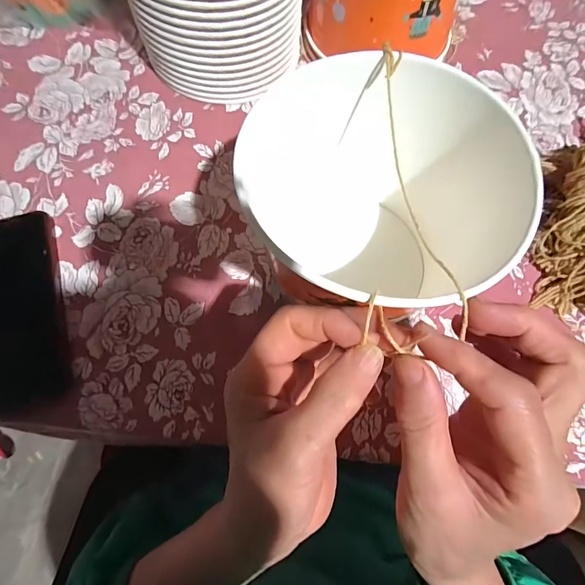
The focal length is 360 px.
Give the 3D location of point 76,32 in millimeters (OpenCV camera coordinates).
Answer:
(-244, -294, 407)

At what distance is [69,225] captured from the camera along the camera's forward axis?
325mm

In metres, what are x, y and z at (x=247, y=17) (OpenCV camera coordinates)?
(-0.044, -0.271, 0.356)

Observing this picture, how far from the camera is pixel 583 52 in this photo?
42.7 cm

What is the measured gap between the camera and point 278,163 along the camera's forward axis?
0.838 feet

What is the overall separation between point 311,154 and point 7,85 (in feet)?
1.150

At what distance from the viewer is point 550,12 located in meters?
0.450

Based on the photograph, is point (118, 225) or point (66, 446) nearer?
point (118, 225)

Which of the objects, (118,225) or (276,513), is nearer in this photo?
(276,513)

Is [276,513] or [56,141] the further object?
[56,141]

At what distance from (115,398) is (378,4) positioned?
0.403 m

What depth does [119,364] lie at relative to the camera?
28.7 cm

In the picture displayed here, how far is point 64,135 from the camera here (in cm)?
35.7

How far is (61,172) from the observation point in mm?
343

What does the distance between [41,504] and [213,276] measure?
1094 millimetres

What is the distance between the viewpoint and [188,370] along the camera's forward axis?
28.7 cm

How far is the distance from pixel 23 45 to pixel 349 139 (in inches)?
15.42

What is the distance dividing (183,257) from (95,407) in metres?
0.138

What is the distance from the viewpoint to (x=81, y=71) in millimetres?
387

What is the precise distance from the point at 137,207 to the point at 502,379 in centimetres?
31.6

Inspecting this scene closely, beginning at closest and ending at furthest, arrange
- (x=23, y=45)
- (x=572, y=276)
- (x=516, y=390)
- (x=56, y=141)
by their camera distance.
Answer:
(x=516, y=390) → (x=572, y=276) → (x=56, y=141) → (x=23, y=45)

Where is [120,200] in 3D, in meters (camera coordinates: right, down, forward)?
(-0.160, -0.086, 0.336)

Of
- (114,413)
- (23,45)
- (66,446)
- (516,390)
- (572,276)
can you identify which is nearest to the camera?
(516,390)
